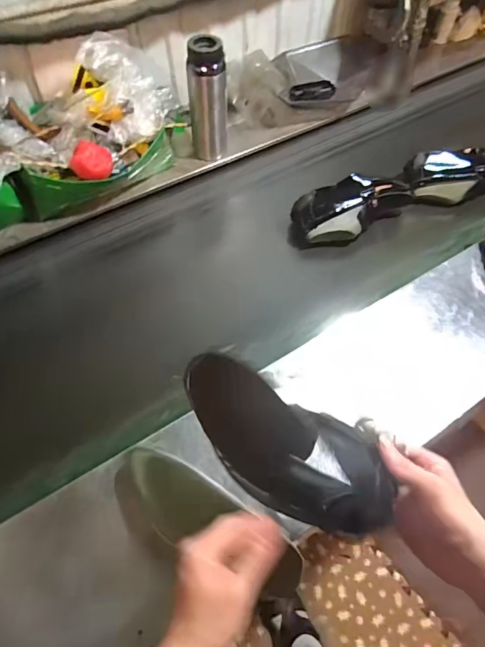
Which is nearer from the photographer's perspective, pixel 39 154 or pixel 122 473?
pixel 122 473

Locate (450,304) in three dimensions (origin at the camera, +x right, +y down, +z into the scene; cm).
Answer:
(39.2, -3.6, 77.3)

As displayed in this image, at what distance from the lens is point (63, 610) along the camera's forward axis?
530mm

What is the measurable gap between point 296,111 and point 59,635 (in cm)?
114.2

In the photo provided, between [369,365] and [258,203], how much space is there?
0.492 m

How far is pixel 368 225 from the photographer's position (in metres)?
0.848

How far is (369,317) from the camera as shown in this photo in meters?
0.755

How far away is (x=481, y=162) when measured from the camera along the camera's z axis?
2.941ft

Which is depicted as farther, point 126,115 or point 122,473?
point 126,115

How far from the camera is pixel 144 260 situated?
0.990m

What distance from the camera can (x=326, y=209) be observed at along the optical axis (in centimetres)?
82.3

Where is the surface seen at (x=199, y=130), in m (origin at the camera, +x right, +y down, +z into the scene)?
(-0.093, -0.420, 0.891)

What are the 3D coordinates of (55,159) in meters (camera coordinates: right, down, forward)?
(-0.363, -0.318, 0.795)

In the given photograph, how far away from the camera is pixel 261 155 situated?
1.020 meters

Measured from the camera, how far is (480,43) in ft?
4.139

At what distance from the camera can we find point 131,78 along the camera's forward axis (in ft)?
2.612

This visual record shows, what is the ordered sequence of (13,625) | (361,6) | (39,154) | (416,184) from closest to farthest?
(13,625) < (39,154) < (416,184) < (361,6)

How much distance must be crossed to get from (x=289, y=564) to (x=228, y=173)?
1164 millimetres

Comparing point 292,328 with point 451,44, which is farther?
point 451,44

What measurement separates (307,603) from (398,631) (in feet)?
0.873

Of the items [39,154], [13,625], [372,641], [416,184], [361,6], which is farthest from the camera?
[372,641]

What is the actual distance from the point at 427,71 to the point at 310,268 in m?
0.907

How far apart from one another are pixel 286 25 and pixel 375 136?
38.2cm
